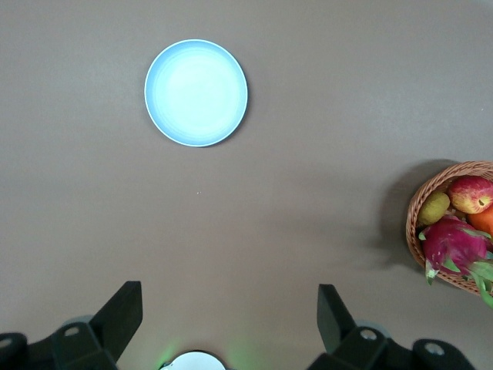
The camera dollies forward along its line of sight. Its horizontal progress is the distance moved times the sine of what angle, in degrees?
approx. 11 degrees
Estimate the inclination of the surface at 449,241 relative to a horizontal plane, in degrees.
approx. 67 degrees
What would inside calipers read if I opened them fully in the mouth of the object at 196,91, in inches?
approx. 7.2 inches
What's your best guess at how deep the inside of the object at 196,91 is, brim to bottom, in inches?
approx. 0.5 inches
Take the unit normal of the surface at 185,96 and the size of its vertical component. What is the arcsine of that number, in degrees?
approx. 88 degrees
